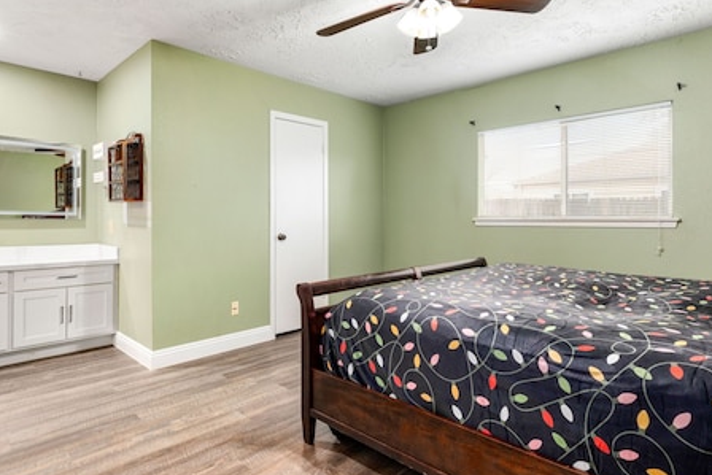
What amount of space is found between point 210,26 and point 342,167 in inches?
81.2

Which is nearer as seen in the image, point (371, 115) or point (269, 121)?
point (269, 121)

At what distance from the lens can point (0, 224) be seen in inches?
132

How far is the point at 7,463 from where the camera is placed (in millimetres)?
1910

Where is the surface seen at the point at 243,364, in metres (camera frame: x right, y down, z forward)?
(-0.88, 0.97, 3.26)

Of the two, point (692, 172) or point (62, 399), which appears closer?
point (62, 399)

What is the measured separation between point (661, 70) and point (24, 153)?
16.8 feet

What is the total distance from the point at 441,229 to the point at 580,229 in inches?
50.5

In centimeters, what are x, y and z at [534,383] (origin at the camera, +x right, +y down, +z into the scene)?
(56, 46, 142)

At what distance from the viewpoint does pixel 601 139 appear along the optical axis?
3.54m

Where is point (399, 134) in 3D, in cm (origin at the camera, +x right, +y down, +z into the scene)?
(48, -118, 484)

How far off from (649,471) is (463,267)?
1.91m

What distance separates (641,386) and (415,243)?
3.50 m

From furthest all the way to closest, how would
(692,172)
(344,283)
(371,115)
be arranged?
1. (371,115)
2. (692,172)
3. (344,283)

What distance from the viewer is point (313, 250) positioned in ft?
14.1

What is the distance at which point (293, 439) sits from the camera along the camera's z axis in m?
2.22

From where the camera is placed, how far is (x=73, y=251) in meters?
3.67

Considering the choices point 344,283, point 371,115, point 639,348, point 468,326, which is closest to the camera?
point 639,348

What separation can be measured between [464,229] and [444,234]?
0.78 ft

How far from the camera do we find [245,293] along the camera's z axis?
146 inches

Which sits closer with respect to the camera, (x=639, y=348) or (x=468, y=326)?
(x=639, y=348)

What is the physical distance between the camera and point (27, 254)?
11.2 ft

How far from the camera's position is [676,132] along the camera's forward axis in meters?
3.18
